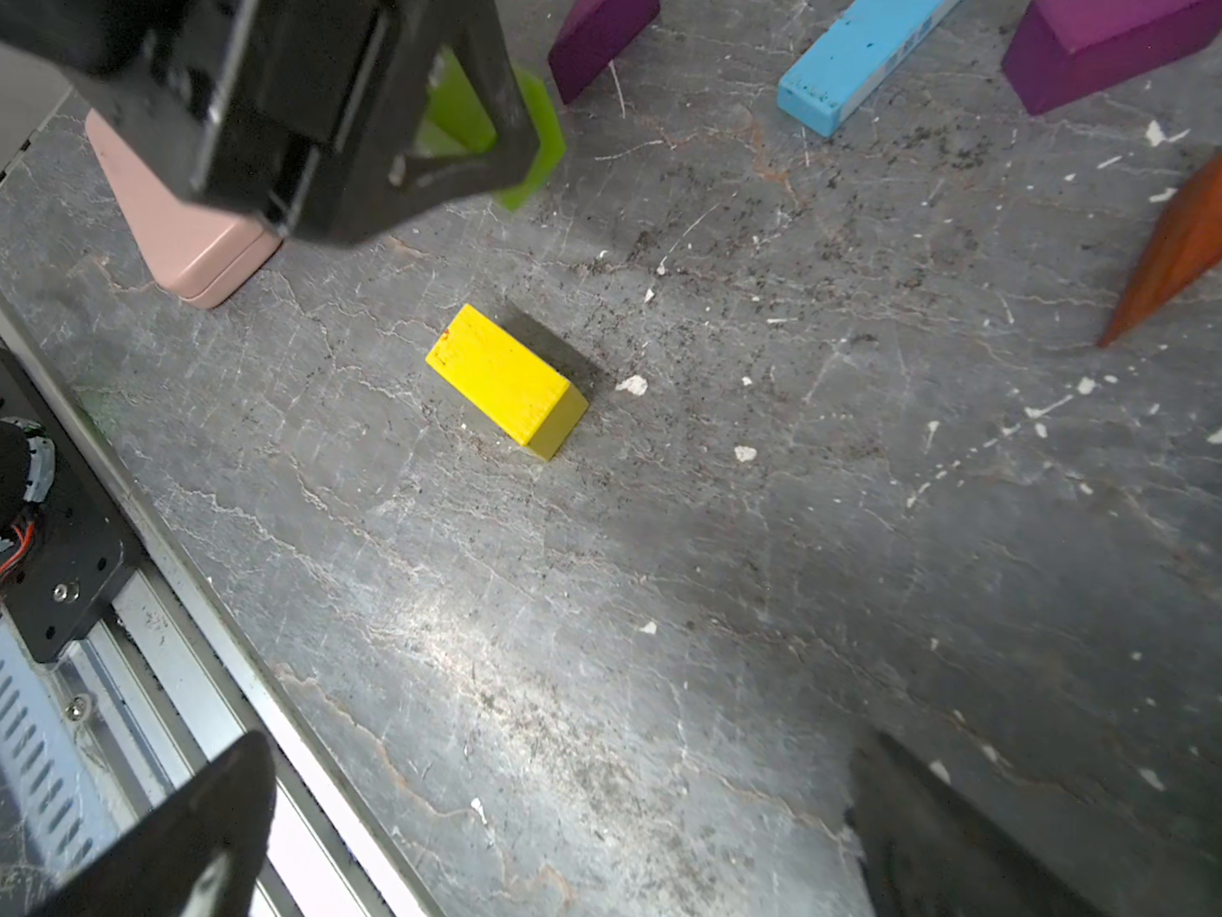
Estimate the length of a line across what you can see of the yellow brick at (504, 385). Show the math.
Actual size ≈ 2.8 cm
Edge pixels: (484, 412), (530, 352)
Size in pixels = √((530 − 484)² + (412 − 352)²) = 76 px
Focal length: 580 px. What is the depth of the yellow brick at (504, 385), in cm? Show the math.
Depth = focal length × actual size / size in pixels = 580 × 2.8 / 76 = 21.4 cm
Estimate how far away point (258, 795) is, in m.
0.089
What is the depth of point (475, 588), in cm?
24.3
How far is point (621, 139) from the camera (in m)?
0.278
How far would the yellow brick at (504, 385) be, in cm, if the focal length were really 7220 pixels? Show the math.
Depth = focal length × actual size / size in pixels = 7220 × 2.8 / 76 = 266.0 cm
